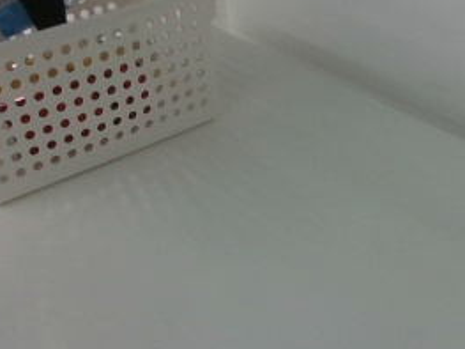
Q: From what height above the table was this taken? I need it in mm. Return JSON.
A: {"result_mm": 426}
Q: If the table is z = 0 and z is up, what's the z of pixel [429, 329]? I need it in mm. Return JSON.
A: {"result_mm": 0}
